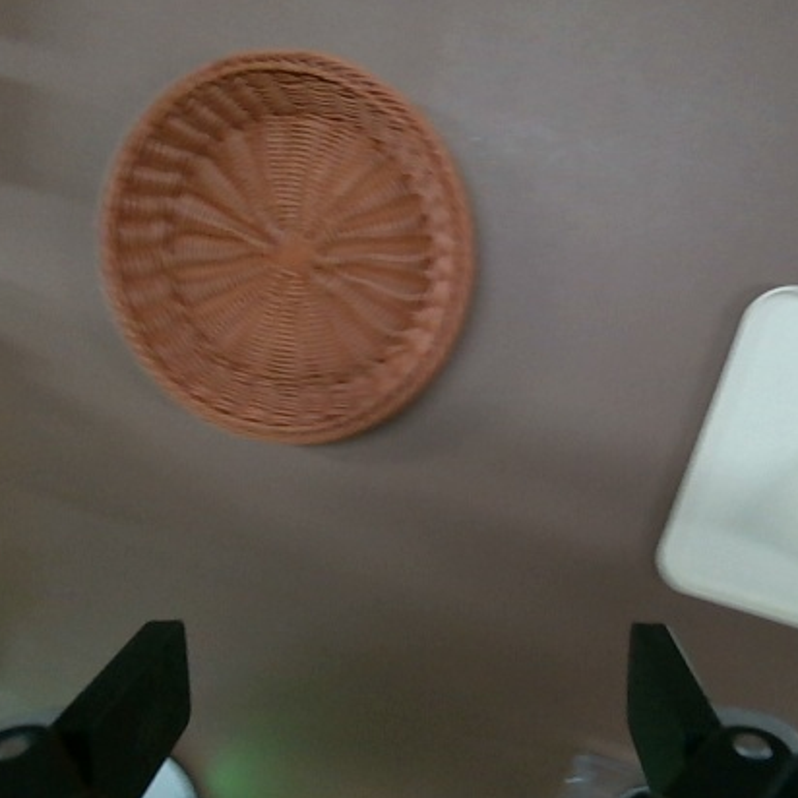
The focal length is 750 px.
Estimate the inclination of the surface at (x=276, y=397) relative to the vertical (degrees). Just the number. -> 48
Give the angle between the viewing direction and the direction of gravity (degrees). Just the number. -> 16
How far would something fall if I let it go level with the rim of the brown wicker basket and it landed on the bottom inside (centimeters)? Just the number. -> 4.2
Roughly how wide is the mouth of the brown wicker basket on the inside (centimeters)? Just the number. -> 27.4
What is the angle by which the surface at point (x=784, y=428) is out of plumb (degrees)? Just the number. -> 89
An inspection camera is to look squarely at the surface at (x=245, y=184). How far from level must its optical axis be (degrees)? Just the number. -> 88
